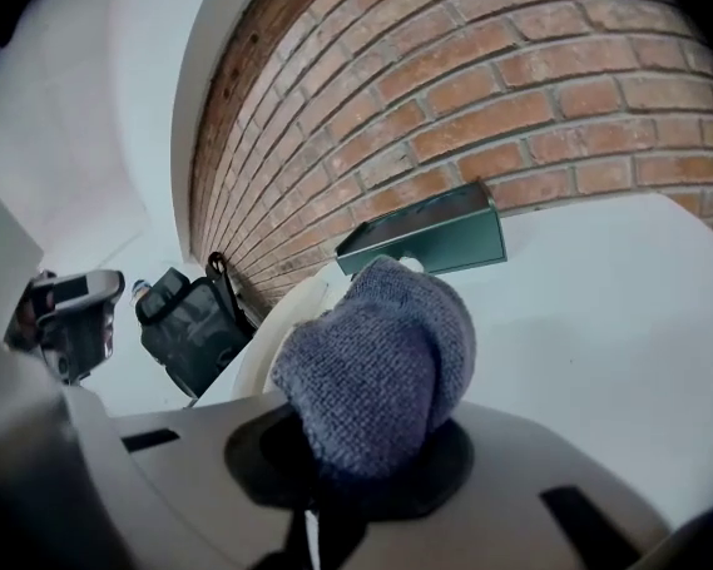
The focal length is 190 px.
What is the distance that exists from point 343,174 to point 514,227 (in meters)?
0.341

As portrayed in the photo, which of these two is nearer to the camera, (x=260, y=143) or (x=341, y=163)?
(x=341, y=163)

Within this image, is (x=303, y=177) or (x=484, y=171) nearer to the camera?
(x=484, y=171)

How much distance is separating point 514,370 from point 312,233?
0.559 meters

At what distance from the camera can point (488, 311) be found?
0.536ft

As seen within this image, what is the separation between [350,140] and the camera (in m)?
0.322

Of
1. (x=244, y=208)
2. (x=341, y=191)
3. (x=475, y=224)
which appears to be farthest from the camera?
(x=244, y=208)

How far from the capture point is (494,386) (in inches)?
4.42

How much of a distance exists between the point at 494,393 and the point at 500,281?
0.125m

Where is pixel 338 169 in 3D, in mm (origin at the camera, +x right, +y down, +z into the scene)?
(-38, -253, 377)

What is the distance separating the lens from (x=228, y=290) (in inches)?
42.30

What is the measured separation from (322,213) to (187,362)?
1.006m

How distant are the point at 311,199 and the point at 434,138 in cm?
33.0

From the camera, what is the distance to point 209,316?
851 mm

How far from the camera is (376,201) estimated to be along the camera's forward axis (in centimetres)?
38.3

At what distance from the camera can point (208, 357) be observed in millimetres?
796

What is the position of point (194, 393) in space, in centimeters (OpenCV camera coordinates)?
(-82.8, 55.8, 71.0)

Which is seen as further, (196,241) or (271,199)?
(196,241)

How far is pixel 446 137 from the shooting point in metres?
0.241

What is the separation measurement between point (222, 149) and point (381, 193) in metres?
0.625

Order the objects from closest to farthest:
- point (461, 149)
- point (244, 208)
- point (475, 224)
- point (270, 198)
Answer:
1. point (475, 224)
2. point (461, 149)
3. point (270, 198)
4. point (244, 208)

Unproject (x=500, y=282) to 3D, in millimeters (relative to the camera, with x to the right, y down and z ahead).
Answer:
(158, -3, 179)

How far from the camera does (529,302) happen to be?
0.144 meters
